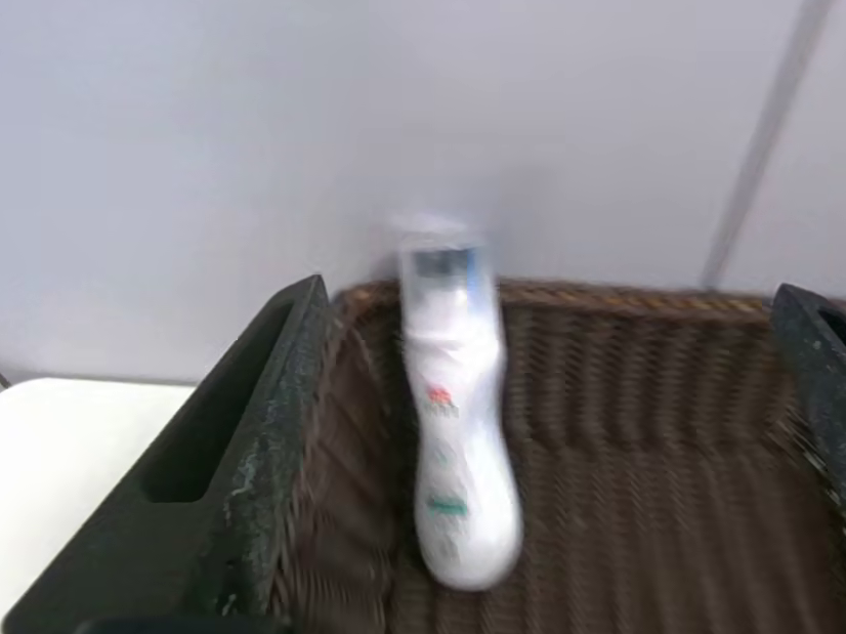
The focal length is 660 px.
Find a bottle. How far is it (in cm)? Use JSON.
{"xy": [456, 409], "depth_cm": 28.7}
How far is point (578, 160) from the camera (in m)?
0.275
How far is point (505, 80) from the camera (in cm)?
24.9
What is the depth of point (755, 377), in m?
0.350
